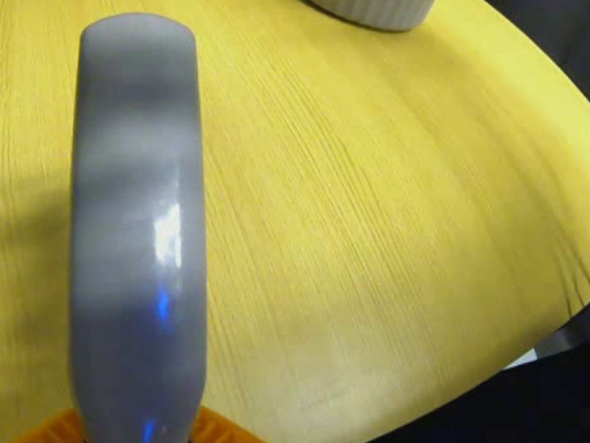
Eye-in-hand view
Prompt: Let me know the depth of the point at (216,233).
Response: About 28.7 centimeters

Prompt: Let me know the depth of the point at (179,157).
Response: About 11.4 centimeters

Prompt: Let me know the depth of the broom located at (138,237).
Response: About 10.3 centimeters

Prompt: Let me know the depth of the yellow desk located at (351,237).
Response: About 31.4 centimeters

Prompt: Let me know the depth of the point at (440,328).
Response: About 30.0 centimeters

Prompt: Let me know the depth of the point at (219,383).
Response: About 23.9 centimeters

